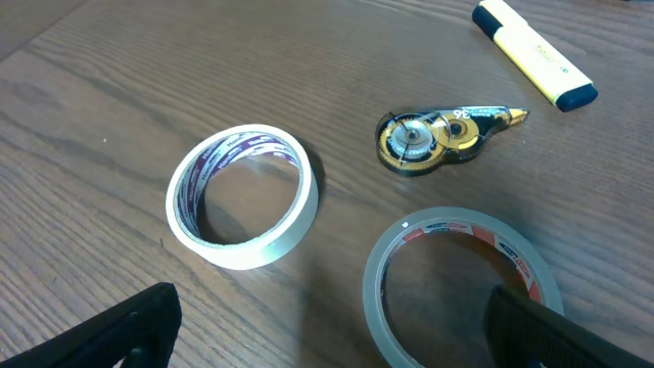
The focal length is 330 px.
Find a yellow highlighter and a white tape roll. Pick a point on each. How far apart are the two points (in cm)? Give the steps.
Yellow highlighter: at (559, 80), depth ≈ 21.7 cm
White tape roll: at (252, 139), depth ≈ 22.7 cm
Gap in the image plane ≈ 20.8 cm
Depth gap = 22.7 − 21.7 = 1.0 cm
Total distance = √(gap in the image plane² + depth gap²) = √(20.8² + 1.0²) = 20.8 cm
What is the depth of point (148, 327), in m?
0.081
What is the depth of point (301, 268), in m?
0.192
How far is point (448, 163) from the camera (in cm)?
21.0
